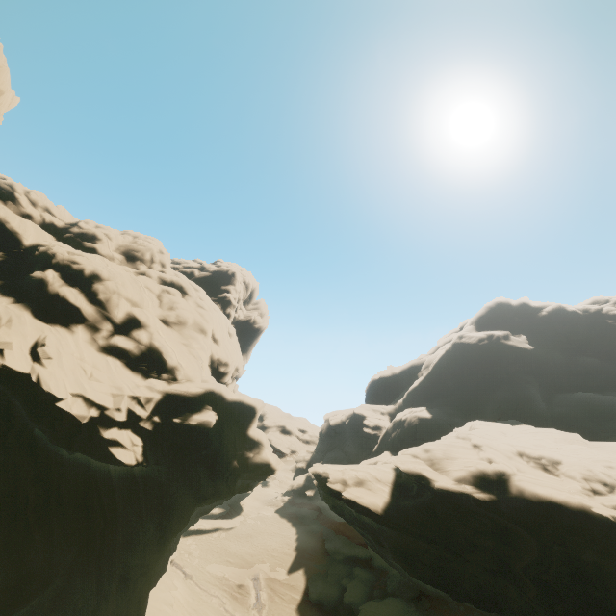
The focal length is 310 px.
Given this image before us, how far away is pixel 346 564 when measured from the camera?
4066 centimetres

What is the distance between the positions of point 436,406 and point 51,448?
55882 mm

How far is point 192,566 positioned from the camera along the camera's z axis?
38969 millimetres

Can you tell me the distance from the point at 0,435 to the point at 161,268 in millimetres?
26788

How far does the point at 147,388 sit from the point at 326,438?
58.7 meters

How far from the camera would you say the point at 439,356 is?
65.6 metres

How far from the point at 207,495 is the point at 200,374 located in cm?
868

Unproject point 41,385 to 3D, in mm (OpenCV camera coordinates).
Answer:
(-14757, 4296, 17078)

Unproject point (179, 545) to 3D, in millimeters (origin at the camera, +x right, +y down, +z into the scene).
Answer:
(-17691, 32666, 42406)

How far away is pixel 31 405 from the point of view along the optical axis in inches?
655

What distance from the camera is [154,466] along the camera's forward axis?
20.2m

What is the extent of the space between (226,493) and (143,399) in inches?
335

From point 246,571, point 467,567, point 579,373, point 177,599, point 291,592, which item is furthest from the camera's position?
point 579,373

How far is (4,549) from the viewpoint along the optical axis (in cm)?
1416

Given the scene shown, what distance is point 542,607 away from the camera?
822 inches

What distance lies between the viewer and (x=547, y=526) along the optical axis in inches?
846

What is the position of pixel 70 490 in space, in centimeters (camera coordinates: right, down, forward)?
(-1354, 1041, 1758)

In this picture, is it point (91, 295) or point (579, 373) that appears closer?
point (91, 295)

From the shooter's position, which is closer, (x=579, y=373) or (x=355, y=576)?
(x=355, y=576)

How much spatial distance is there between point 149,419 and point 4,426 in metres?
7.10

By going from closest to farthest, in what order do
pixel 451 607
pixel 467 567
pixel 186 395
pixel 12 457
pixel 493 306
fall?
pixel 12 457 < pixel 186 395 < pixel 467 567 < pixel 451 607 < pixel 493 306

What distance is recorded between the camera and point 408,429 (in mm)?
51500

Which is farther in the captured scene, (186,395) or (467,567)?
(467,567)
